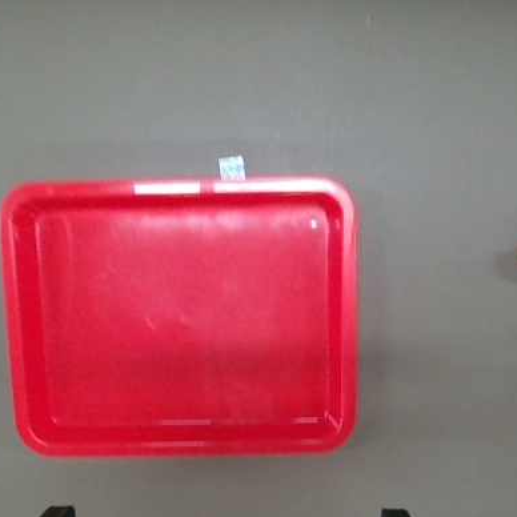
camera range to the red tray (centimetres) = 51
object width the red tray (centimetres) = 33
